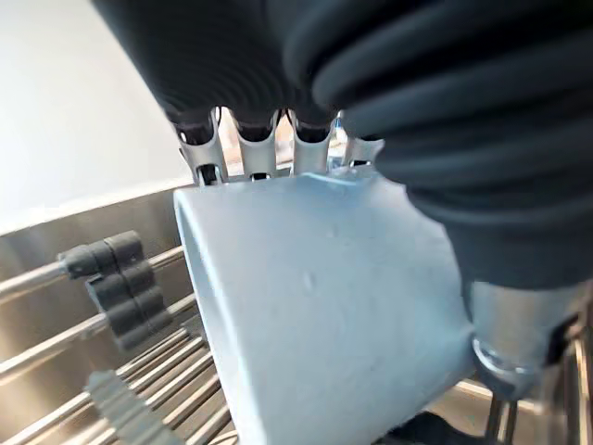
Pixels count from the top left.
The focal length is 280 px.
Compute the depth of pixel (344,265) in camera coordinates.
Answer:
75 mm
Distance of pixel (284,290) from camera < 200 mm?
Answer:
Yes
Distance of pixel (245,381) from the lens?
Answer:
62 mm
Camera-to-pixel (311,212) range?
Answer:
81 mm
